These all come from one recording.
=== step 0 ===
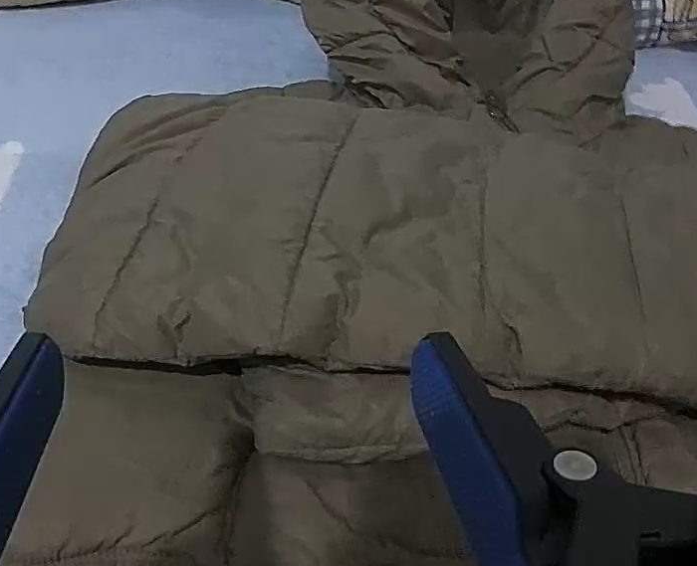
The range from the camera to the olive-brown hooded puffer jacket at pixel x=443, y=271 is 9 in.
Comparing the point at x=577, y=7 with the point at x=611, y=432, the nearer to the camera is the point at x=611, y=432.
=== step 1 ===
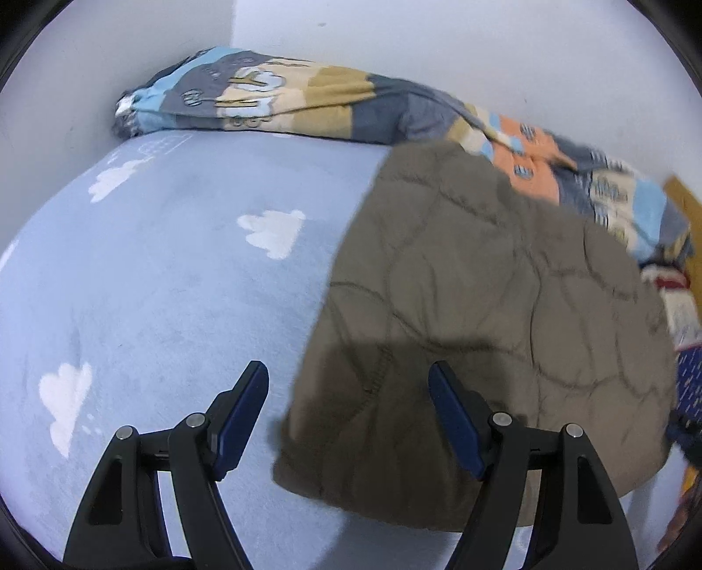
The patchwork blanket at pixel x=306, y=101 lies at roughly 16 in from the camera.
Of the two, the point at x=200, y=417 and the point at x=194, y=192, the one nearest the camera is the point at x=200, y=417.
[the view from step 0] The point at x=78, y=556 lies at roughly 7 in from the camera.
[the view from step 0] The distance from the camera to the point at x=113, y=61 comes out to 18 in.
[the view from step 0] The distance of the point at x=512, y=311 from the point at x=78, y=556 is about 7 in.
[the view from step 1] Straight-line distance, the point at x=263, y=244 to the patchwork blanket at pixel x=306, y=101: 13 in.
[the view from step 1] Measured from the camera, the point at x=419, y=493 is 4 in away.
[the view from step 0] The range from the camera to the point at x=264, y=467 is 9 in.
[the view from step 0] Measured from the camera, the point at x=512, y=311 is 9 in away.
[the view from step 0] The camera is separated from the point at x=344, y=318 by 9 in.
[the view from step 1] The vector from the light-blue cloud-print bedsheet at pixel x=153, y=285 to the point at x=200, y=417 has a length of 9 in.
